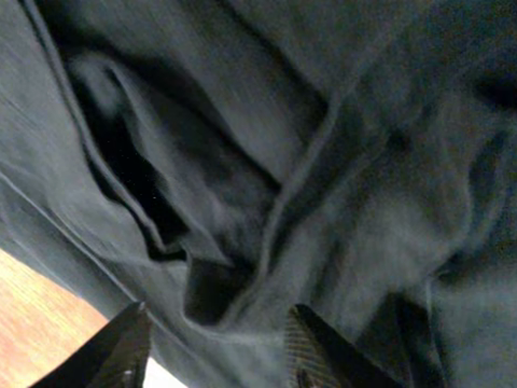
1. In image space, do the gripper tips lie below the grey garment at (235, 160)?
Yes.
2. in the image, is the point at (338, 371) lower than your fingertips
Yes.
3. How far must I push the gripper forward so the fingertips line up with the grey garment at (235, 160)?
The grey garment at (235, 160) is 0.051 meters ahead.
